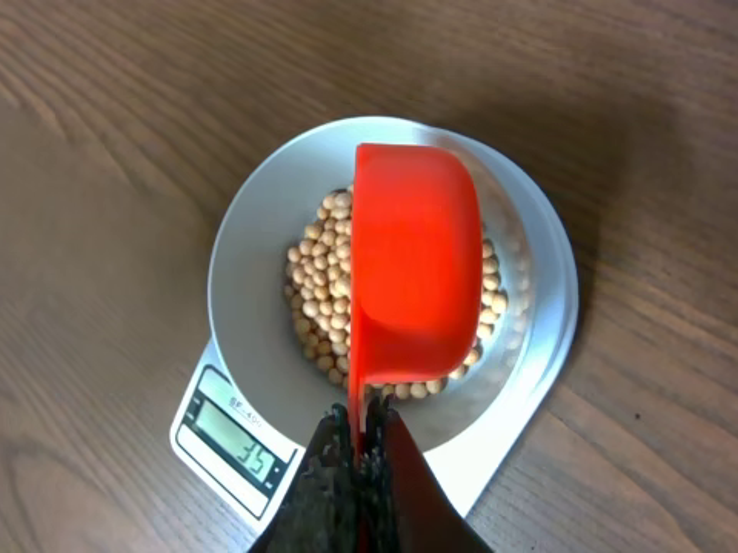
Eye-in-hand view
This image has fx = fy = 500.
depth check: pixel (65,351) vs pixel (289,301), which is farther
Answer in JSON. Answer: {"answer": "pixel (65,351)"}
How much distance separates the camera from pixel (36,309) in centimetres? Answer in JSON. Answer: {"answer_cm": 34.5}
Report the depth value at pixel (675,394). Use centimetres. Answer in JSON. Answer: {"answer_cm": 21.2}
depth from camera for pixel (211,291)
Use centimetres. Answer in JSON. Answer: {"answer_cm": 19.0}
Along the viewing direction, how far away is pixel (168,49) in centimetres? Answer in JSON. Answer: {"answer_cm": 31.6}
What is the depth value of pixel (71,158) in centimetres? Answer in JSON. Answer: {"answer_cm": 34.1}
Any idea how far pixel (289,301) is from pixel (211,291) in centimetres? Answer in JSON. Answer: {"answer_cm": 4.0}
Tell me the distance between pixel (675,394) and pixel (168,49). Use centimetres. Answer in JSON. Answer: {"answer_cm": 34.0}
